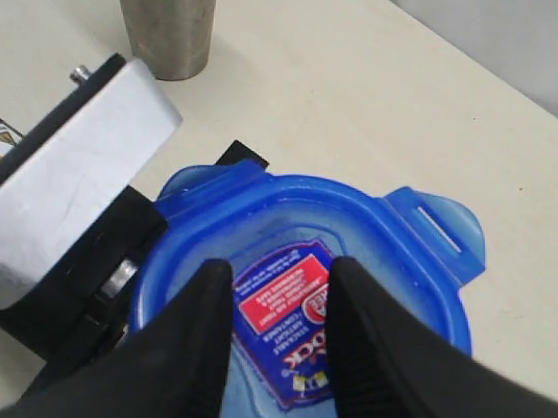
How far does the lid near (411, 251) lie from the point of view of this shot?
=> Roughly 0.137 m
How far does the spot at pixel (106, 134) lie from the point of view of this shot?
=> Roughly 0.128 m
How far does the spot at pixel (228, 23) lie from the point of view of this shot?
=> Roughly 0.453 m
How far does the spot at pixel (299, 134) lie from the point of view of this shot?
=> Roughly 0.395 m
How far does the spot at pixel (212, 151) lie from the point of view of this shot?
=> Roughly 0.373 m
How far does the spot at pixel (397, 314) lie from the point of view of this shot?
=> Roughly 0.092 m
